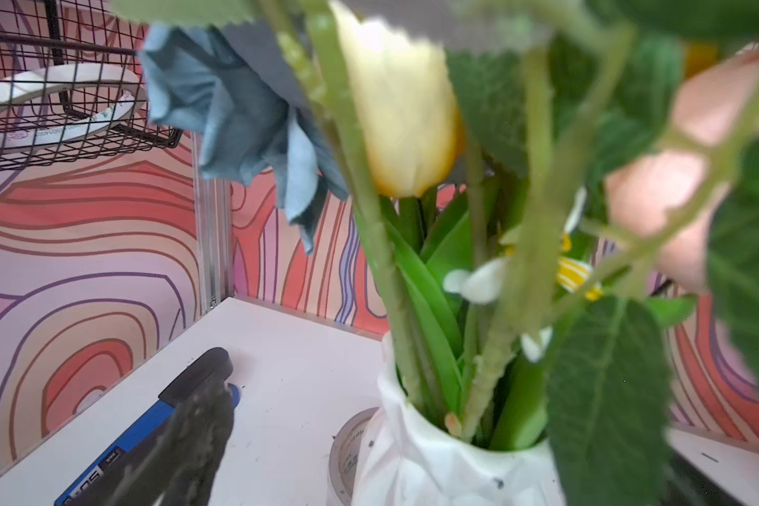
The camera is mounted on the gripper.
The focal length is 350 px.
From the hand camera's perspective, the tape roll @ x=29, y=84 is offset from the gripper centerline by 59 mm up.
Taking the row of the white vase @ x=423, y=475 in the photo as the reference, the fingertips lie above it.
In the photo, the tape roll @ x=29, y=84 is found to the left of the gripper.
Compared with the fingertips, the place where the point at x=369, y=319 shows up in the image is higher.
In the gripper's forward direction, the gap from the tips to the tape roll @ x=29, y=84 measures 118 mm.
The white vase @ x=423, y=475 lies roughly 34 mm from the fingertips.
